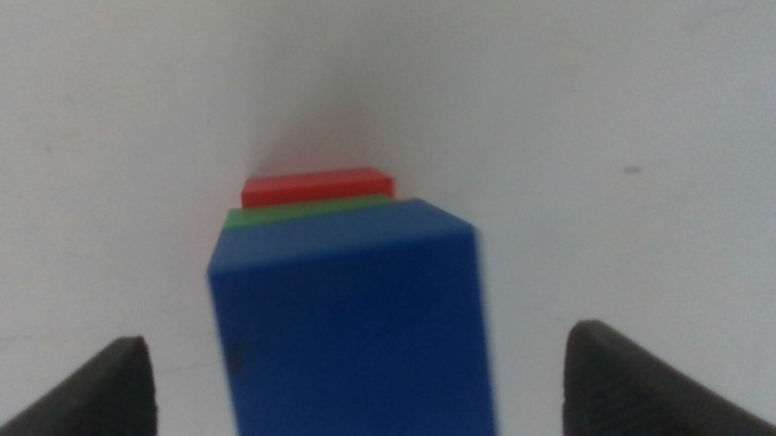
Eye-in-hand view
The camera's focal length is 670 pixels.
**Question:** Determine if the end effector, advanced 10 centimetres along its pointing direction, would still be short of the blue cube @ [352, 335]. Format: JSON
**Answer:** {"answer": false}

